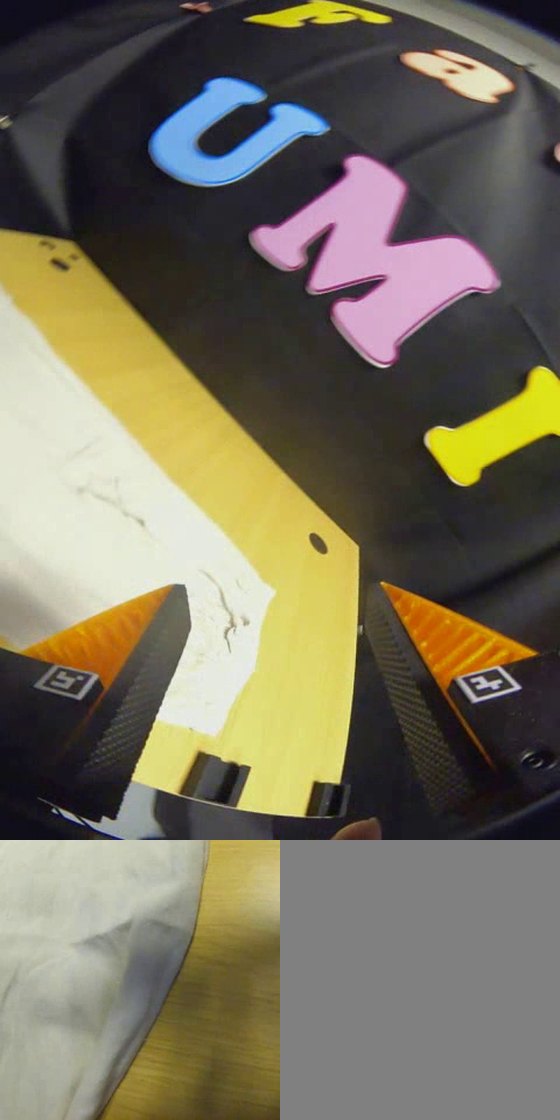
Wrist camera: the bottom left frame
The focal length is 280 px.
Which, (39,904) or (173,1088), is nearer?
(173,1088)

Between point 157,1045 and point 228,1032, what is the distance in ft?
0.11

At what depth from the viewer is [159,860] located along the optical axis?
13.7 cm

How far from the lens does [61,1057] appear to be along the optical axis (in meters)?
0.14

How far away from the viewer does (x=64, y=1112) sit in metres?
0.13

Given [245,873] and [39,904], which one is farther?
[39,904]

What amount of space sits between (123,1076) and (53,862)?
163 millimetres

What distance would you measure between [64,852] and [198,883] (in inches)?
3.89

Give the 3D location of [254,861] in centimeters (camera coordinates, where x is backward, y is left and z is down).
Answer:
(-12.0, -6.2, -6.9)

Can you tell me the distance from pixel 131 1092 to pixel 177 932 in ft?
0.30

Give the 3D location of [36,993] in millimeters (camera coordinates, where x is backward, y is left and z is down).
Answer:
(-154, 61, 8)

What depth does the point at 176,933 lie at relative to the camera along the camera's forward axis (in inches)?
5.10

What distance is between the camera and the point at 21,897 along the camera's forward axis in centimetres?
17.8

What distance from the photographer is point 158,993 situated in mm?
128

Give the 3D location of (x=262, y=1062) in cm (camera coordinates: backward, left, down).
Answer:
(-10.5, -5.4, 3.7)

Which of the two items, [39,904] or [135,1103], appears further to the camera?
[39,904]

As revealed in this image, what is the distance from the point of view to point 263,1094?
0.10m

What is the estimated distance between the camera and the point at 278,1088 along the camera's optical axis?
9.9cm

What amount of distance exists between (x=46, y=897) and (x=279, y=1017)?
0.507 ft

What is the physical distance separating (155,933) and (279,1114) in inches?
4.26

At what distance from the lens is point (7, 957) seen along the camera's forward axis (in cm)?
17.1
